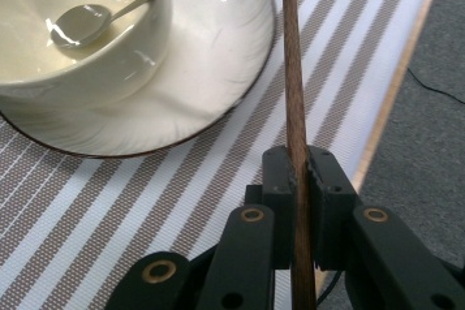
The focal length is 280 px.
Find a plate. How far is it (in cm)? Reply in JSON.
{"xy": [206, 74], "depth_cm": 19.2}
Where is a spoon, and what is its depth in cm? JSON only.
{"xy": [80, 26], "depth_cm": 17.7}
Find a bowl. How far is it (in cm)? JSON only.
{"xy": [48, 77], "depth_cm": 11.6}
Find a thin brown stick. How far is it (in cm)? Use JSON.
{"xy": [302, 274], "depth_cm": 8.2}
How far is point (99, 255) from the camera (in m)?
0.163
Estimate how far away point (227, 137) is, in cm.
18.7
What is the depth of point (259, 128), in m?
0.190
